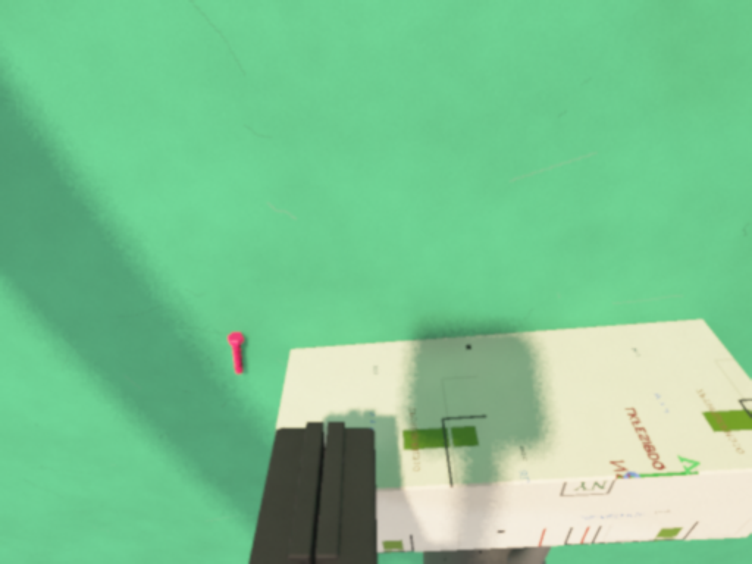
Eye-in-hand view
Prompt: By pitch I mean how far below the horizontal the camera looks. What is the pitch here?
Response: 50°.

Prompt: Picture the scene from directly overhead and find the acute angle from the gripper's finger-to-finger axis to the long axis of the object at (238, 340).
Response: 85°.

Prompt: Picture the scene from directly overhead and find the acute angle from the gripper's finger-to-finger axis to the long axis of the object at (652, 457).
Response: 8°.

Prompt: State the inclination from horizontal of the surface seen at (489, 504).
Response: 0°.

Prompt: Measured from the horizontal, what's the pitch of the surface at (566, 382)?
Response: 90°.

